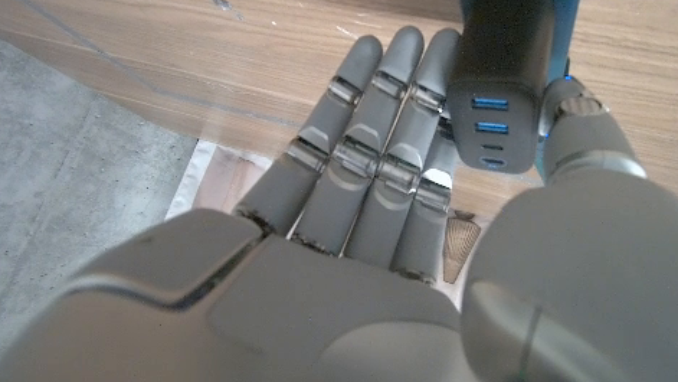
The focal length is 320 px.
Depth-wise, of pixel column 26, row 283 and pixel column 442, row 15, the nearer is pixel column 442, row 15.
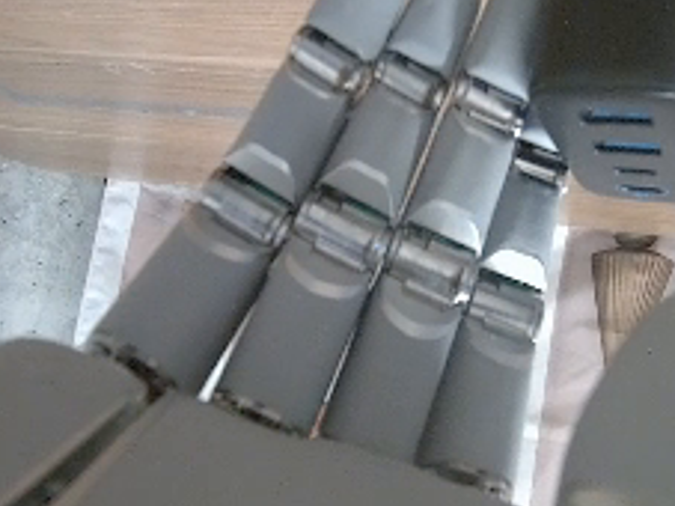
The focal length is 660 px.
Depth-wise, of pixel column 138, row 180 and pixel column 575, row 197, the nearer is pixel column 575, row 197.
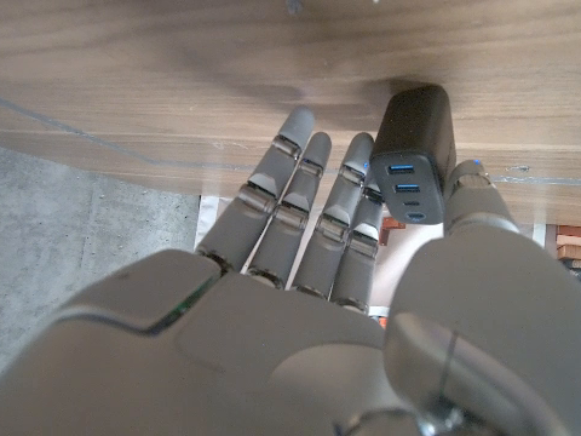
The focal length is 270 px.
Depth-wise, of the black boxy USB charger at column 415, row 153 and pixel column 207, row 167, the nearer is the black boxy USB charger at column 415, row 153.
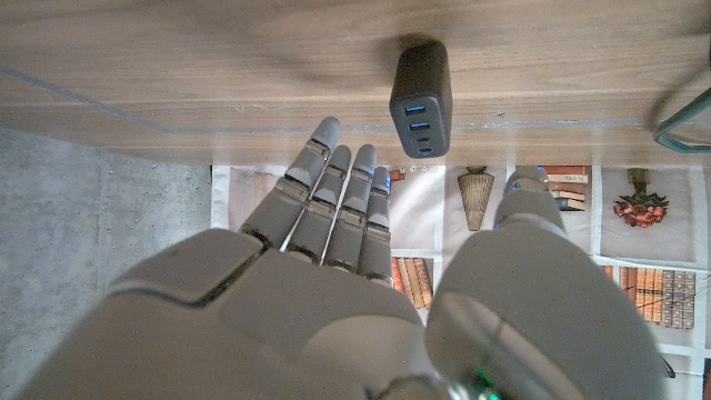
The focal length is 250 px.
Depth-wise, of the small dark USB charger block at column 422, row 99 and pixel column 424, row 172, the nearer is the small dark USB charger block at column 422, row 99.
